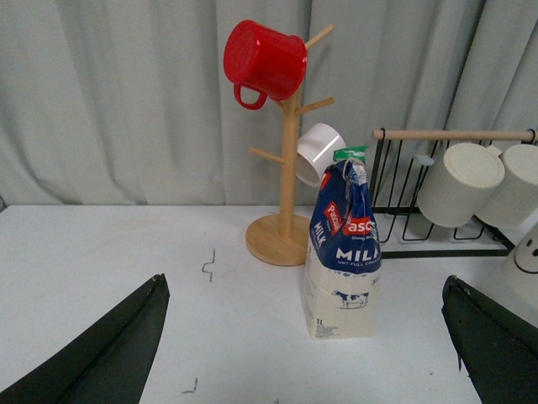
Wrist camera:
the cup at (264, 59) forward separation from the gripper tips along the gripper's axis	294 millimeters.
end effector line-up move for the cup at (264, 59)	13 millimeters left; 29 millimeters up.
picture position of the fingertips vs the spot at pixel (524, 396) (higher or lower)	Higher.
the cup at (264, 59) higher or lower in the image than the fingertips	Higher.
